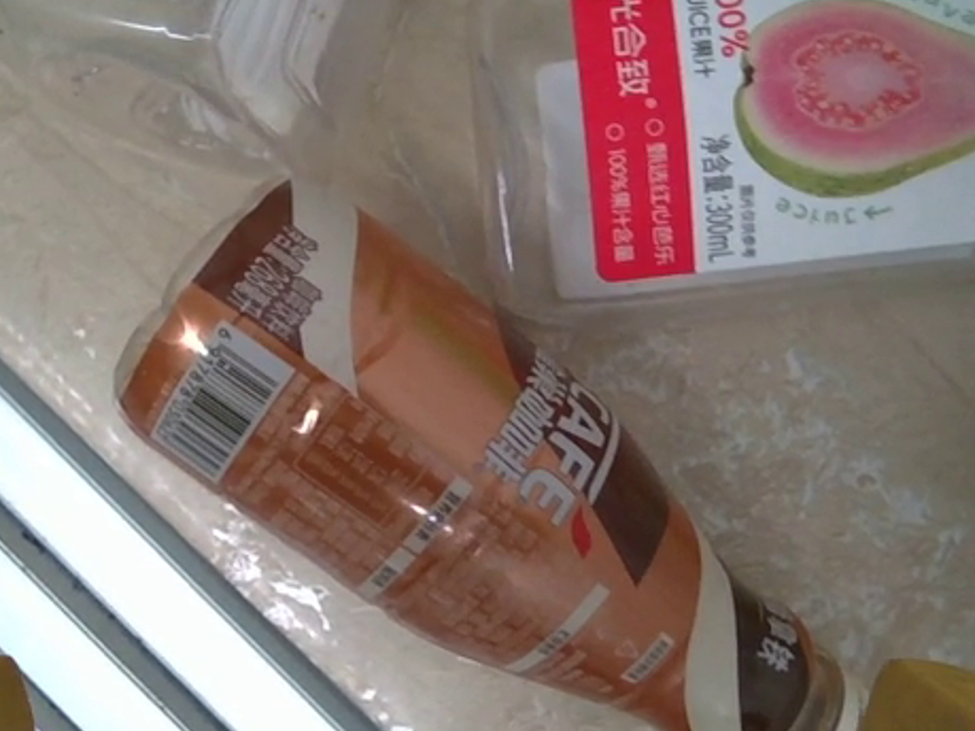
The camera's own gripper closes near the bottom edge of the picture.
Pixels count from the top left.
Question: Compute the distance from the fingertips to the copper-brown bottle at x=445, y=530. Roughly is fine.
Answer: 44 mm

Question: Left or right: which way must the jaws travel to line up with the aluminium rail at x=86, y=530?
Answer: left

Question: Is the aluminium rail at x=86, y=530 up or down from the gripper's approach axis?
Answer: down

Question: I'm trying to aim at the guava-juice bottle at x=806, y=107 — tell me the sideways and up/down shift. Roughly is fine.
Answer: right by 60 mm; up by 53 mm

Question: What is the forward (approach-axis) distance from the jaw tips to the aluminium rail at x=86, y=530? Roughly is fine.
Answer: 94 mm

